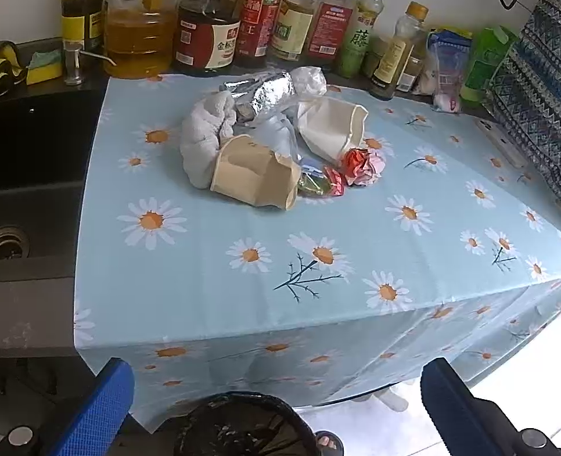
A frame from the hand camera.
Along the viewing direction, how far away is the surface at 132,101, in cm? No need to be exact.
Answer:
About 45 cm from the camera.
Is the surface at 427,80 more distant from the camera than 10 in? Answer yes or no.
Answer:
yes
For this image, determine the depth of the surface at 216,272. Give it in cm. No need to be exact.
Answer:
Approximately 32 cm.
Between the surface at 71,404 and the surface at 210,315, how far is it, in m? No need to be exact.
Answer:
About 0.22 m apart.
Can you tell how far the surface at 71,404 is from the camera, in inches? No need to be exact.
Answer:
It's 3 in away.
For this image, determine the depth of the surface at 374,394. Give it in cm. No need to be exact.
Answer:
Somewhere near 116 cm.
